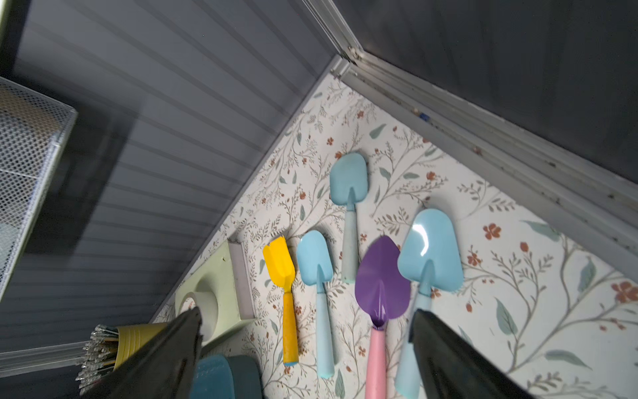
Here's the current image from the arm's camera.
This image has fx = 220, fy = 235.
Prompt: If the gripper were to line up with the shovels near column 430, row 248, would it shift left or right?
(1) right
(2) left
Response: (1)

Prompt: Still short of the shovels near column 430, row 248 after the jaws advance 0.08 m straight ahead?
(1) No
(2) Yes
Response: (2)

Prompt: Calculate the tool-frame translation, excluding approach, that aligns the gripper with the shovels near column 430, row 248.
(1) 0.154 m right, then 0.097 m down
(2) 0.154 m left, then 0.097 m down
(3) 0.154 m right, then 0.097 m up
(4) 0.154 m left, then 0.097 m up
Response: (1)

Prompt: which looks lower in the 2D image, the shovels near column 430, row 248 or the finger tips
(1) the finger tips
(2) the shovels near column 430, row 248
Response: (1)

